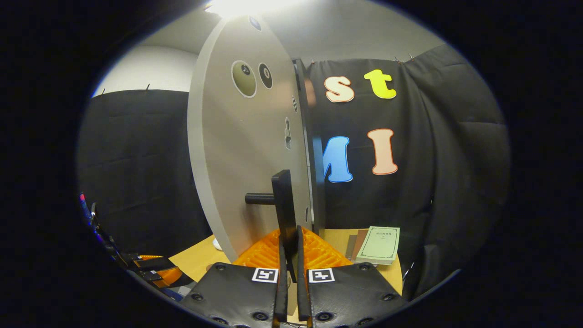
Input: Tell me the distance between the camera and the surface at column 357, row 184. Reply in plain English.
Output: The surface at column 357, row 184 sits 30.1 inches from the camera.
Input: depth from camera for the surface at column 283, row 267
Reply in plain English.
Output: From the look of it, the surface at column 283, row 267 is 2.7 inches from the camera.
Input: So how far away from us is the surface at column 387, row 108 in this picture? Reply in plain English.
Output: The range from the camera to the surface at column 387, row 108 is 25.0 inches.
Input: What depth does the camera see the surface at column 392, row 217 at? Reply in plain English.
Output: In camera coordinates, the surface at column 392, row 217 has a depth of 28.1 inches.
